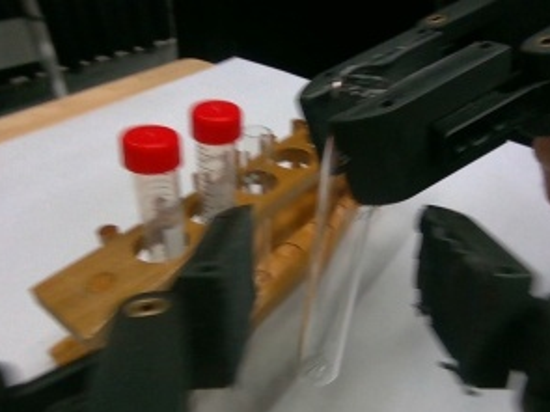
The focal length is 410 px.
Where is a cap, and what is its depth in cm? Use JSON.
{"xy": [150, 142], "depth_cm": 13.9}
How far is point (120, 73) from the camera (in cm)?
211.0
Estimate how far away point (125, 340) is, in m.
0.066
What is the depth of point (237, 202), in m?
0.191
